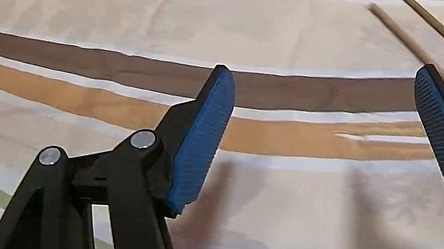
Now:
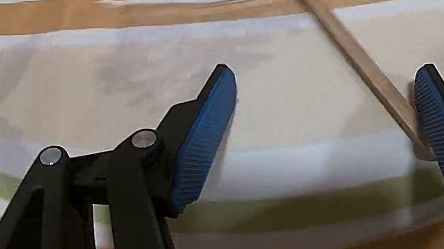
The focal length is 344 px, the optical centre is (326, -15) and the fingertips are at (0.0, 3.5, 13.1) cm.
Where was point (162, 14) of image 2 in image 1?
[402, 152]
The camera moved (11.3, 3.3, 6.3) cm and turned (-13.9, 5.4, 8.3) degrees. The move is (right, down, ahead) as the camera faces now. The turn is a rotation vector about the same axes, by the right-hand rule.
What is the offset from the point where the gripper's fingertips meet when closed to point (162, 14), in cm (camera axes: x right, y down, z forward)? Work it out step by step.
Match in image 1: (402, 152)
Lens distortion: too large to triangulate
Depth ≈ 14.6 cm
Right of the camera ≈ -7.6 cm
Down from the camera ≈ 1.3 cm
Offset = (right, down, depth) − fingertips = (-7.6, 1.3, 14.6) − (0.0, 3.5, 13.1) = (-7.6, -2.2, 1.5) cm
Would the fingertips close on that exact spot? no
